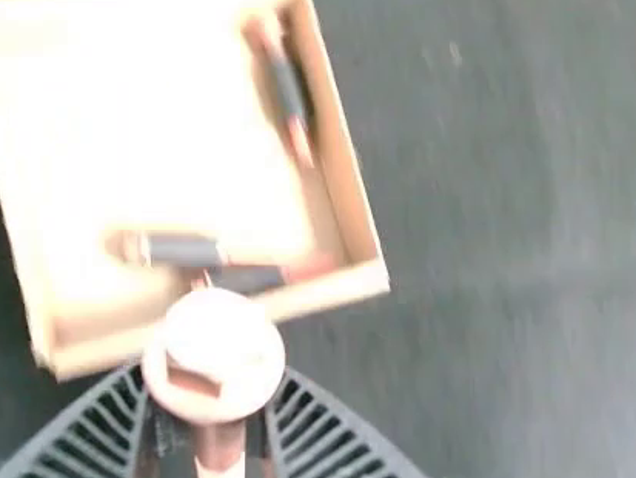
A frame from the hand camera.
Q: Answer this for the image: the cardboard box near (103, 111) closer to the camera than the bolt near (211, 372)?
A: No
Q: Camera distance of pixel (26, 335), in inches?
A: 12.2 inches
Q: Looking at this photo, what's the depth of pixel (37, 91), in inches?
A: 13.6 inches
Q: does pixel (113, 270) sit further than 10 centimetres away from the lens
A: Yes
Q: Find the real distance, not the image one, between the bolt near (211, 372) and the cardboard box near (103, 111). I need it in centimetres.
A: 27.8 centimetres
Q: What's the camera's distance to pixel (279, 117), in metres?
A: 0.370 metres
